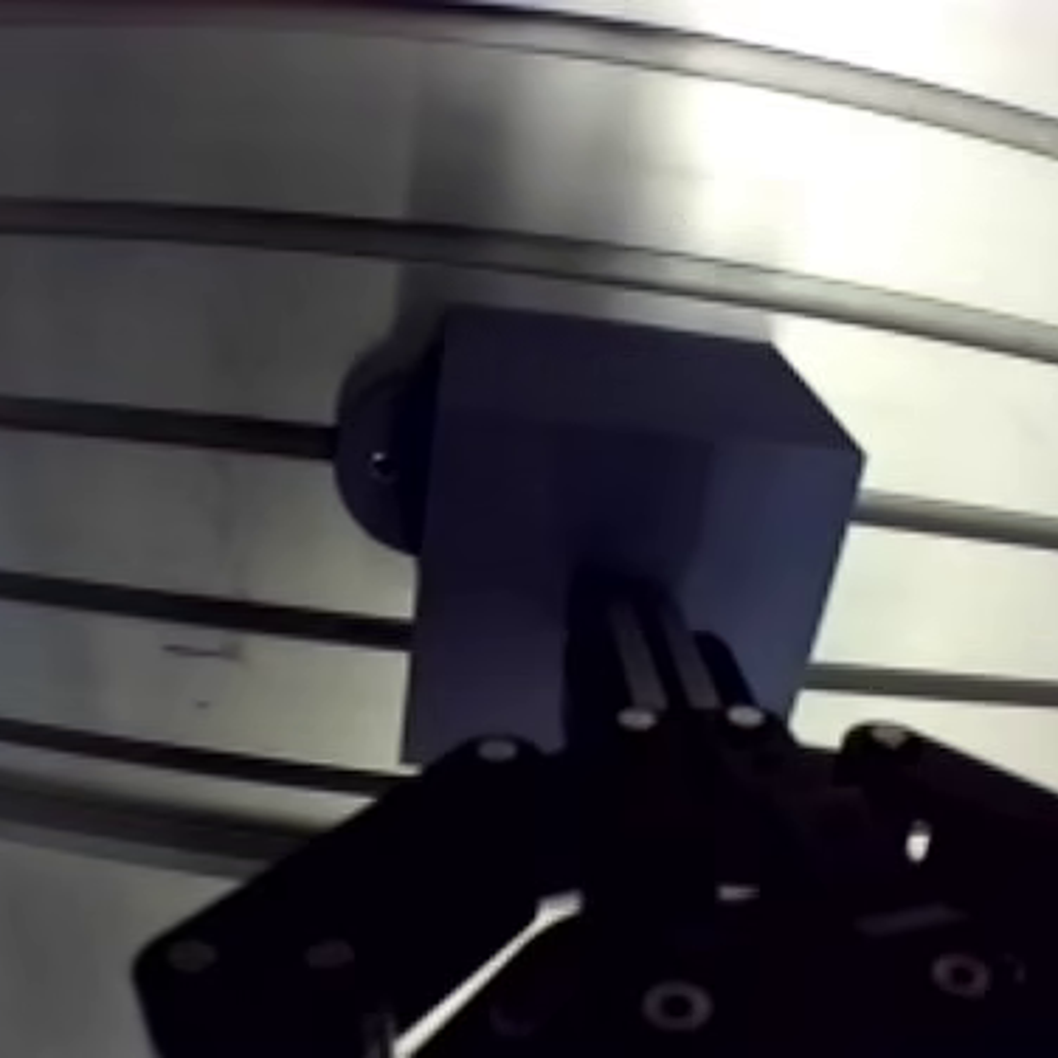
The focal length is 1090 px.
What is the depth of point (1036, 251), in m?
0.22
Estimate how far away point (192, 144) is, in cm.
22.1
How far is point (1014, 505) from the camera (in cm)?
25.1
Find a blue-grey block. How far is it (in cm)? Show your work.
Pixel: (642, 457)
Edge pixels: (424, 533), (830, 569)
Size in pixels = √((830 - 424)² + (569 - 533)²) = 408 px
Real size ≈ 7.2 cm
Distance from the camera = focal length × real size / size in pixels = 1090 × 7.2 / 408 = 19.2 cm
